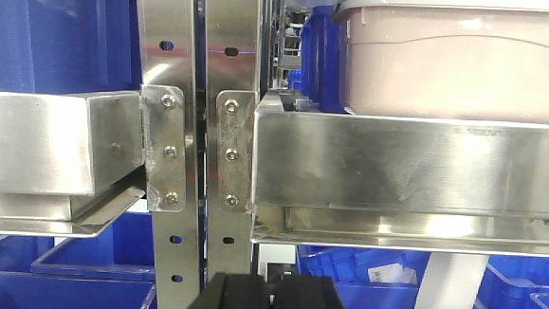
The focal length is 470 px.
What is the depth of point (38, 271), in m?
0.966
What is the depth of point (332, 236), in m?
0.352
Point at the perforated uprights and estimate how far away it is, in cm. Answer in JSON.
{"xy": [167, 256], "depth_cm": 50.9}
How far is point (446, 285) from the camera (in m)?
0.904
